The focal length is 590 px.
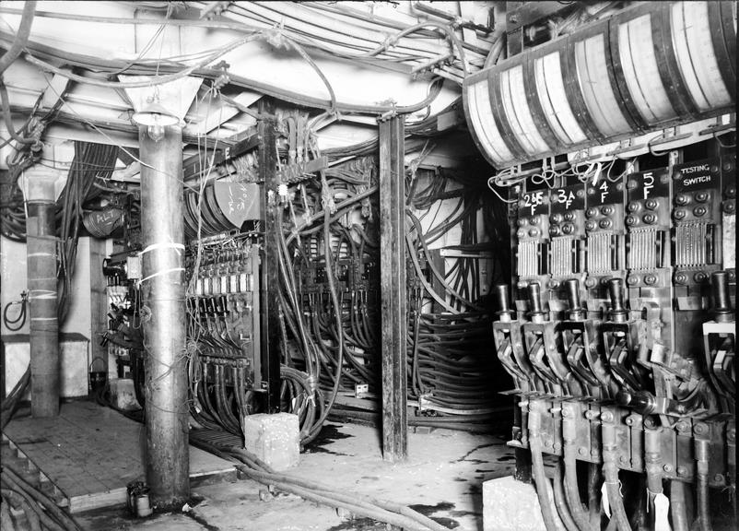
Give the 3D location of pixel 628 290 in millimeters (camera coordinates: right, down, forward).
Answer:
(1201, 117, 2721)

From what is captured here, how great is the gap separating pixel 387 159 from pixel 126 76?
2008mm

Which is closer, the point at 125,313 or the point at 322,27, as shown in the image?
the point at 322,27

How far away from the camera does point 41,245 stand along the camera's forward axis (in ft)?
22.7

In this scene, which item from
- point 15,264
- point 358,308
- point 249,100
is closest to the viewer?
point 249,100

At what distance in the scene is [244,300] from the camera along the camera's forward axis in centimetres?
528

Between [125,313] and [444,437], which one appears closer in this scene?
[444,437]

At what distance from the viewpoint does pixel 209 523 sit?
348 centimetres

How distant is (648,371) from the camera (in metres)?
2.53

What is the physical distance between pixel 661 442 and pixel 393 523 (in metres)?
1.50

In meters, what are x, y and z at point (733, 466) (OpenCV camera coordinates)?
(1.41, 0.78, 2.28)

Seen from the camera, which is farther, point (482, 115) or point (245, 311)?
point (245, 311)

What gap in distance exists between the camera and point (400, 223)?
4.74 m

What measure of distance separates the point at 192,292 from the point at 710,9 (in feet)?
16.7

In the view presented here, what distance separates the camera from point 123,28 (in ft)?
12.6

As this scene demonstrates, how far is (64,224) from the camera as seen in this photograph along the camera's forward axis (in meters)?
6.94

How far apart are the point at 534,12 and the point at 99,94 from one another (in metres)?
3.71

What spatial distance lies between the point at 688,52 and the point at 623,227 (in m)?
0.81

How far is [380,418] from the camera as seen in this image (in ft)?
19.7

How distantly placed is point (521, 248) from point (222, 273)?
10.9ft

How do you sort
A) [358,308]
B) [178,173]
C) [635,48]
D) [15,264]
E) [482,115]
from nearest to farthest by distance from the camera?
[635,48]
[482,115]
[178,173]
[358,308]
[15,264]

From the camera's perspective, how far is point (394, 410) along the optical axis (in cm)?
471

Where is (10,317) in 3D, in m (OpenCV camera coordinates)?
(-5.10, 0.74, 8.35)
